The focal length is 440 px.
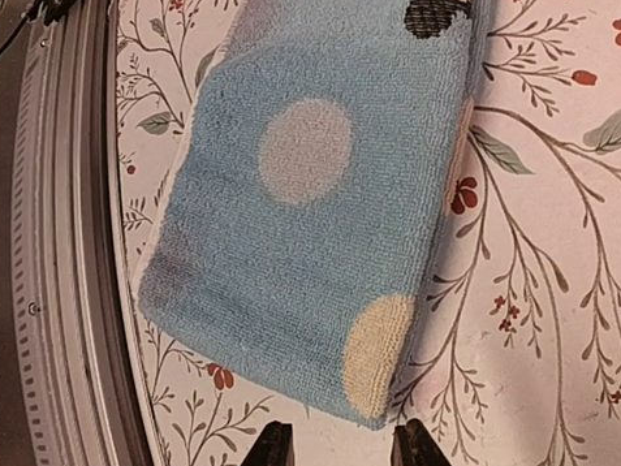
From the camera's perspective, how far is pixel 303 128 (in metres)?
0.184

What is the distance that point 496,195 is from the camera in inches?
5.85

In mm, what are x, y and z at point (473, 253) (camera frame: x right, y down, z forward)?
(58, 8, 151)

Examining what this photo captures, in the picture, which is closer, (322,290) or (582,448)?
(582,448)

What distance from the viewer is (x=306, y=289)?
0.560 ft

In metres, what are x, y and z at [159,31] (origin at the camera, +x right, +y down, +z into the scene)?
(-0.105, -0.136, 0.271)

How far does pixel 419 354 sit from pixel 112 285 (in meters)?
0.202

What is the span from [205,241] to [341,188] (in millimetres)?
69

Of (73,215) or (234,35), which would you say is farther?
(73,215)

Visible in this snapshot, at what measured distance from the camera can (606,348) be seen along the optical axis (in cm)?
12.2

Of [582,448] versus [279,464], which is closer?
[279,464]

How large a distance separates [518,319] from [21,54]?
563mm

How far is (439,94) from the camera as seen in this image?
0.492 feet

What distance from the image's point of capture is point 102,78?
0.304 m

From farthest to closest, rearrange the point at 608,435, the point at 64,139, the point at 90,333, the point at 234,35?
1. the point at 64,139
2. the point at 90,333
3. the point at 234,35
4. the point at 608,435

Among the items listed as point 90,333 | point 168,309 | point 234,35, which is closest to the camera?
point 168,309

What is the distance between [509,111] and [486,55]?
0.027m

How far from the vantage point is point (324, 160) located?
0.177 m

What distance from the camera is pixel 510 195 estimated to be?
0.146m

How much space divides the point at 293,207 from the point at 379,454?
0.343 feet

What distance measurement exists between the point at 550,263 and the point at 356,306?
0.071 metres

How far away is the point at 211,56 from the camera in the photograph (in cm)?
23.6

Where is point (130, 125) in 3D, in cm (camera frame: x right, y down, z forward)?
(-11.7, -6.8, 26.6)
